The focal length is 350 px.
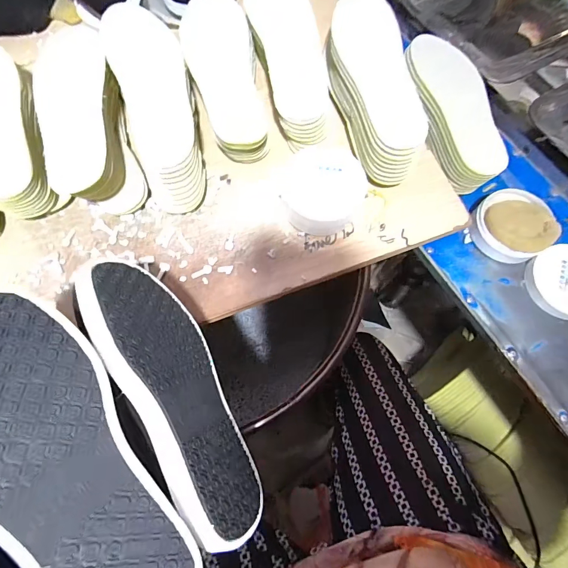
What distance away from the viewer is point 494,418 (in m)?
0.643

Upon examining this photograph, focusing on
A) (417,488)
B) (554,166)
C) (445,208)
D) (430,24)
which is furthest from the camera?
(430,24)

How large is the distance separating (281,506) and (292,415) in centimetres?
21.0

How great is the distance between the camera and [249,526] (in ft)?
0.880

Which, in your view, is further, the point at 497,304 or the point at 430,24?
the point at 430,24

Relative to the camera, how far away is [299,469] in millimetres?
869

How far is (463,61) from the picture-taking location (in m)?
0.526

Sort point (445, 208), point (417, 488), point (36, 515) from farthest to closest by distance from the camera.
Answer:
point (445, 208) → point (417, 488) → point (36, 515)

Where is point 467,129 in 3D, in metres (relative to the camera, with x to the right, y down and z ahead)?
(0.263, -0.221, 0.497)

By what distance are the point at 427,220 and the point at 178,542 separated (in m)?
0.434

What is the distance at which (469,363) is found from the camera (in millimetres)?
816

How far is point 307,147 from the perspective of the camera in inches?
19.25

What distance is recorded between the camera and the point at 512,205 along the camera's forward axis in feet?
1.648

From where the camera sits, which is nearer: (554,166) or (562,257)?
(562,257)

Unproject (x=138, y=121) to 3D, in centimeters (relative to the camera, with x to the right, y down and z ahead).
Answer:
(-17.9, -20.0, 42.6)

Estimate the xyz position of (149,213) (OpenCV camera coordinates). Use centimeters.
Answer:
(-17.8, -9.3, 45.8)

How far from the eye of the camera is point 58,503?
0.213 meters

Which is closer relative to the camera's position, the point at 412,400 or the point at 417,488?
the point at 417,488

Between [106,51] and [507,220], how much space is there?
57.3cm

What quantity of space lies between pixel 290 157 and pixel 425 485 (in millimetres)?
445

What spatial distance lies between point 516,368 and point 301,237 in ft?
1.071

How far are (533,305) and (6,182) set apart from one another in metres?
0.681

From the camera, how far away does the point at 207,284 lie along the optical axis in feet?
1.419
